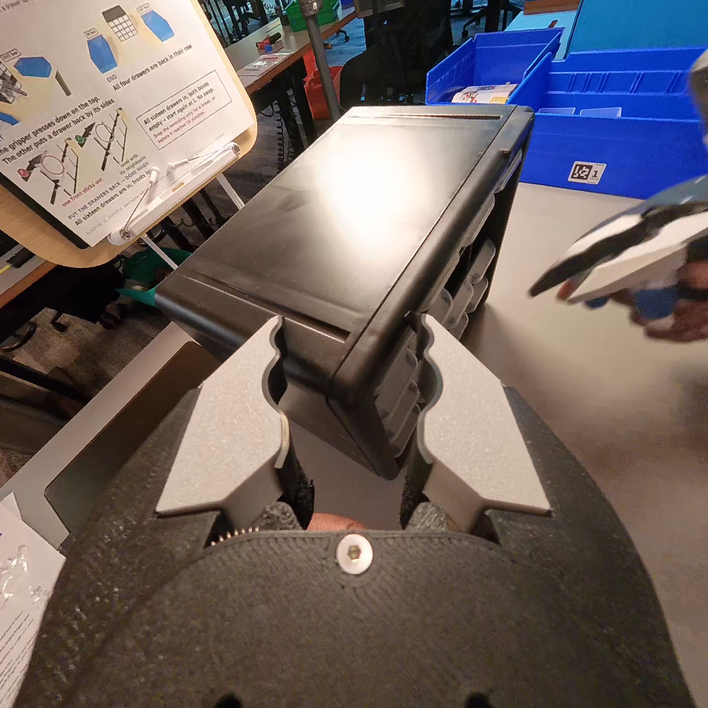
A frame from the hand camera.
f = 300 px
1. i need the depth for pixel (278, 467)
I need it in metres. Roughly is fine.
I'd say 0.07 m.
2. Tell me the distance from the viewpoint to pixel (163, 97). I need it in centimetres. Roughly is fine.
Estimated at 35 cm.
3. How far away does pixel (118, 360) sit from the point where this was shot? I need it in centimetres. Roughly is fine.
171 cm, roughly.
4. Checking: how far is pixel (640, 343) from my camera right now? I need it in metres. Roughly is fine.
It's about 0.33 m away.
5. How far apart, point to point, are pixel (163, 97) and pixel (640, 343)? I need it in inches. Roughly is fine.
Roughly 24 in.
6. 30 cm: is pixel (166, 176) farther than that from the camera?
yes
